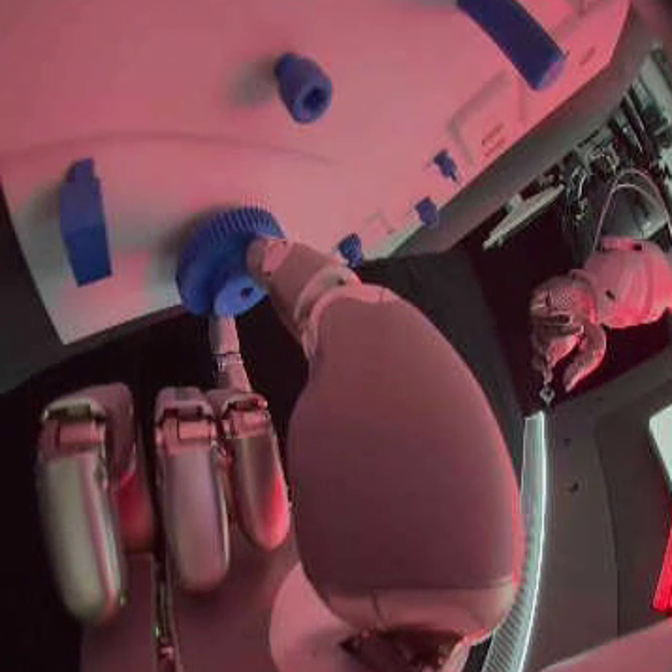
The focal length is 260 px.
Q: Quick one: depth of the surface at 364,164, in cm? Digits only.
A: 14.6
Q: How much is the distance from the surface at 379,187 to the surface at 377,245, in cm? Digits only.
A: 12.8
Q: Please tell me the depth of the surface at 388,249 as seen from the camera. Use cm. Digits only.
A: 35.4
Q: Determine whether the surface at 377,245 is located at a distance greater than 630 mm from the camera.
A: No.
